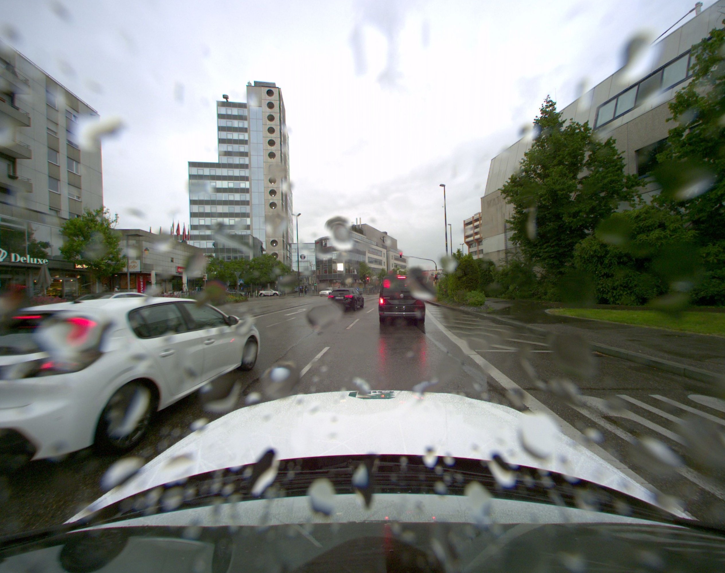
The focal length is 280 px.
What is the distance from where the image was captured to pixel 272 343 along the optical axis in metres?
7.68

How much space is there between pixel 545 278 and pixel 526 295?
1743 mm

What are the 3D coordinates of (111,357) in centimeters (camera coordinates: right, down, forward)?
(-227, 64, 258)

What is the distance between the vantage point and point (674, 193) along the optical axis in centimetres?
1178

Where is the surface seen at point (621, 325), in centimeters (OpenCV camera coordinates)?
(825, 122, 869)

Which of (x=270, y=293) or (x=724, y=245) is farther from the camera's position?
(x=270, y=293)

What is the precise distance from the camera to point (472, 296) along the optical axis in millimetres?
15842

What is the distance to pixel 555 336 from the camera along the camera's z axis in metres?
7.71

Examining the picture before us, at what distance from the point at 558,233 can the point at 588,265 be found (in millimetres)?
3543

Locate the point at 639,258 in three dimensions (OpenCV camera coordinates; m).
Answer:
(12.67, -1.26, 12.43)

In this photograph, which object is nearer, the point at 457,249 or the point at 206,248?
the point at 457,249

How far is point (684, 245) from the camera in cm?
1128

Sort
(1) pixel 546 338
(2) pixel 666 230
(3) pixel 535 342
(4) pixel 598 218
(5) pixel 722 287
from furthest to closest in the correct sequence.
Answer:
(4) pixel 598 218
(2) pixel 666 230
(5) pixel 722 287
(1) pixel 546 338
(3) pixel 535 342

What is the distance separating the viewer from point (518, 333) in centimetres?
856

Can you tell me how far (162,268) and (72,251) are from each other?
1169cm

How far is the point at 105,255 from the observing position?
24023mm

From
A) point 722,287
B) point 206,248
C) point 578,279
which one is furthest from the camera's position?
point 206,248

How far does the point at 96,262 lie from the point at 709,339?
113 feet

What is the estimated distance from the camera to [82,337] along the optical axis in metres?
2.43

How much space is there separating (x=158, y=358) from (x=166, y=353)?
10 centimetres

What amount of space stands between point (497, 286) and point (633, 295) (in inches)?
472

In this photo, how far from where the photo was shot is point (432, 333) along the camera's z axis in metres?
8.79
